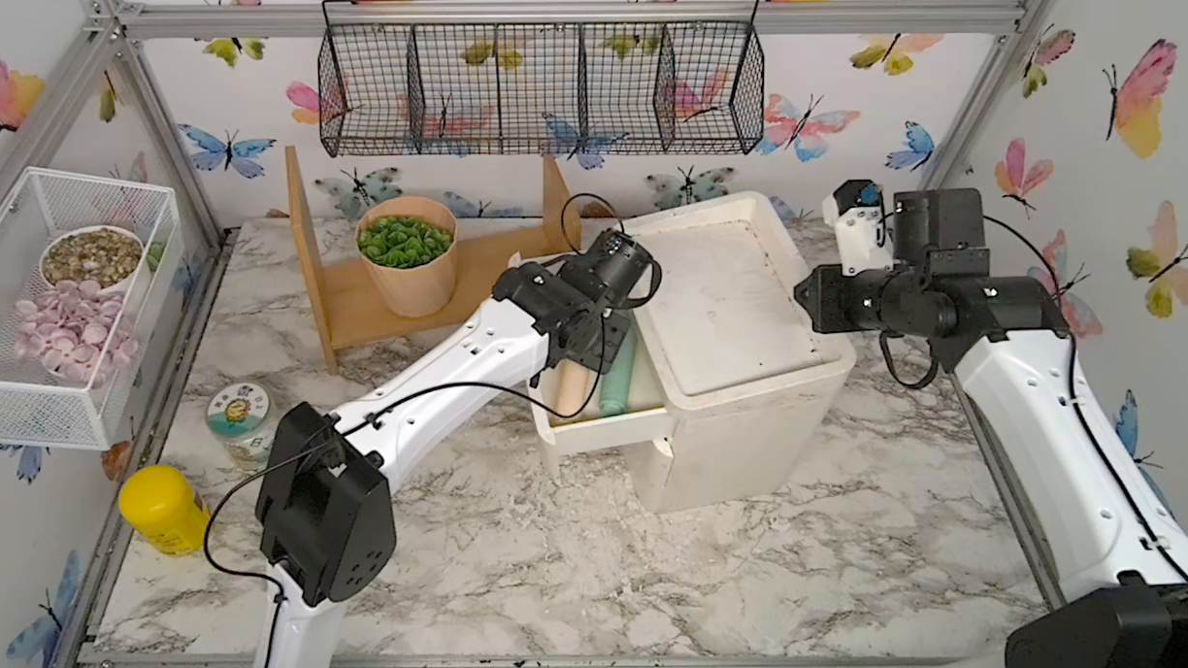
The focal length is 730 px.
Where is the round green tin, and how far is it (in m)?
(238, 409), 0.924 m
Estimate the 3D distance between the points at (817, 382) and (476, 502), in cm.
44.4
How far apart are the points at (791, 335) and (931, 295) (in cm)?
23.0
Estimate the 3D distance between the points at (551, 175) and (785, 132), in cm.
40.4
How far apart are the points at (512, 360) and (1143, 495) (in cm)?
41.5
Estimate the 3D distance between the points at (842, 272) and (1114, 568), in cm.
34.1
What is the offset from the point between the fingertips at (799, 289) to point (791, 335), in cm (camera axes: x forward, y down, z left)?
-1.5, 5.0, 1.4
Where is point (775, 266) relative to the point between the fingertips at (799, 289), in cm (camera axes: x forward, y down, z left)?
4.8, -2.8, 1.0
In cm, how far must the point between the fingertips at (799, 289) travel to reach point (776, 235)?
7.8
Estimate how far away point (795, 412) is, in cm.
76.3
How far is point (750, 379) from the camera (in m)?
0.752
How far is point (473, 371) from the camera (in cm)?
55.5
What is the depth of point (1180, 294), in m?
0.752
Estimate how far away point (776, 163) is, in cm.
116.8
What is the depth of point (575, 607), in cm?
85.4
